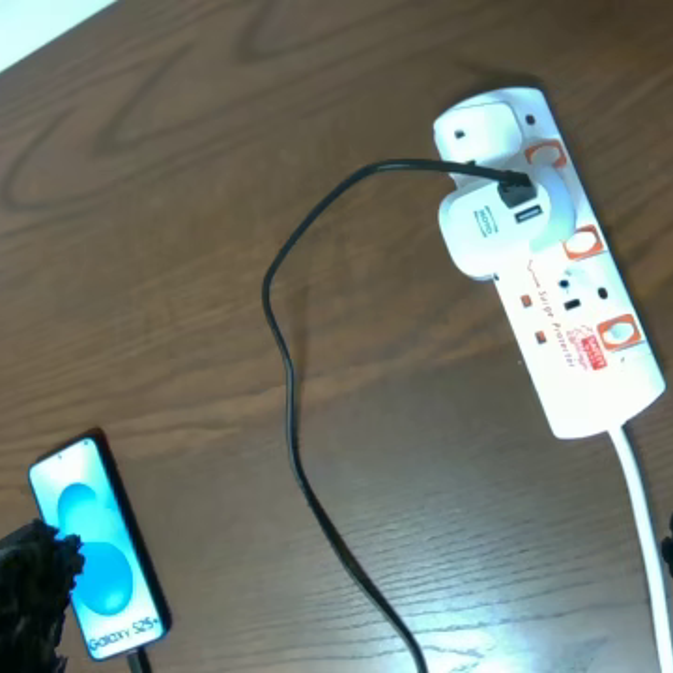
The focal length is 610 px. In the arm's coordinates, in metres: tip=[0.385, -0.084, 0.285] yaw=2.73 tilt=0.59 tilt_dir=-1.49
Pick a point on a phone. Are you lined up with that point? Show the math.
Phone: pixel (98, 546)
Going straight down, the gripper lands at: (491, 430)
Error right in the picture: about -0.290 m
Error up in the picture: about -0.096 m
Picture right, in the arm's axes = (cos(yaw), sin(yaw)) = (cos(2.73), sin(2.73)) = (-0.916, 0.400)
Picture up, in the arm's axes = (-sin(yaw), cos(yaw)) = (-0.400, -0.916)
Move = error right * picture right + error up * picture up = -0.290 * (-0.916, 0.400) + (-0.096) * (-0.400, -0.916) = (0.304, -0.028) m
Target = tip + move = (0.385, -0.084) + (0.304, -0.028) = (0.689, -0.112) m
Length of the move = sqrt(0.304^2 + (-0.028)^2) = 0.305 m
Lined up (within 0.02 m)? 0.305 >= 0.02, so no
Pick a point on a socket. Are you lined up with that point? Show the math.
Socket: pixel (565, 300)
Going straight down, the gripper lands at: (491, 430)
Error right in the picture: about 0.044 m
Error up in the picture: about 0.076 m
Picture right, in the arm's axes = (cos(yaw), sin(yaw)) = (cos(2.73), sin(2.73)) = (-0.916, 0.400)
Picture up, in the arm's axes = (-sin(yaw), cos(yaw)) = (-0.400, -0.916)
Move = error right * picture right + error up * picture up = 0.044 * (-0.916, 0.400) + 0.076 * (-0.400, -0.916) = (-0.071, -0.052) m
Target = tip + move = (0.385, -0.084) + (-0.071, -0.052) = (0.314, -0.136) m
Length of the move = sqrt((-0.071)^2 + (-0.052)^2) = 0.088 m
Lined up (within 0.02 m)? 0.088 >= 0.02, so no
